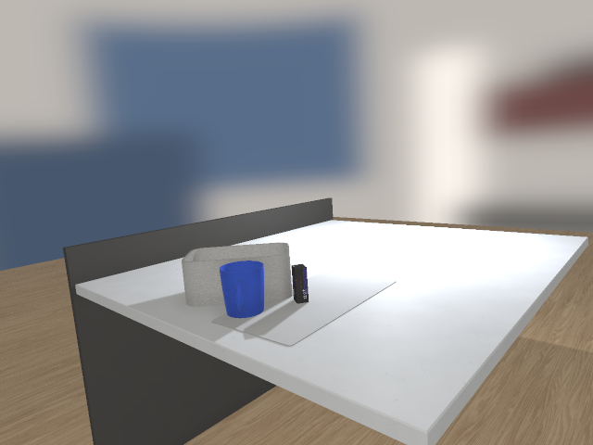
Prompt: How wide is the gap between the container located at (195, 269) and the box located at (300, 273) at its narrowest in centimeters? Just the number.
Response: 1.5

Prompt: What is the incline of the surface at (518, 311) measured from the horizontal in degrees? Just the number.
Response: 1

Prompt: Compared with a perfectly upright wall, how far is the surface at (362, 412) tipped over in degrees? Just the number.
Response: 1

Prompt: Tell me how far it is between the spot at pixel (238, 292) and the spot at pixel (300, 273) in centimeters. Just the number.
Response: 15.2

